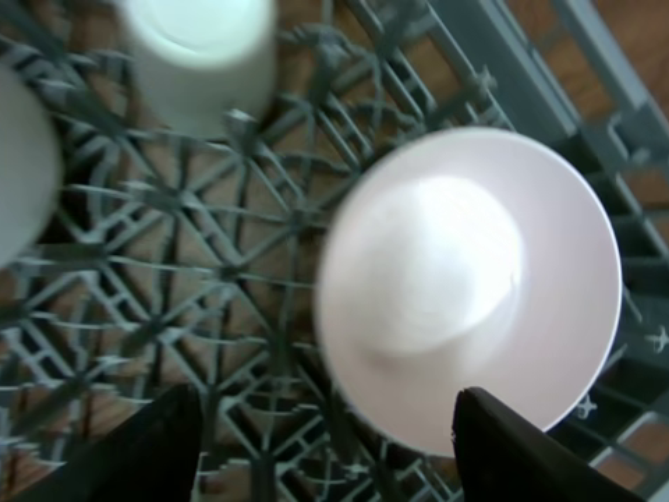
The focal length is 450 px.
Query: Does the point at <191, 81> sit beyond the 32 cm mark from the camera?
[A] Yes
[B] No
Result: B
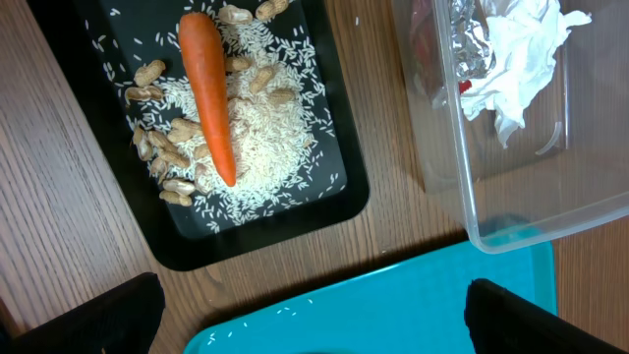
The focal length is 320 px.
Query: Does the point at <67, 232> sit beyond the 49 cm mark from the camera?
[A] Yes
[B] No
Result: B
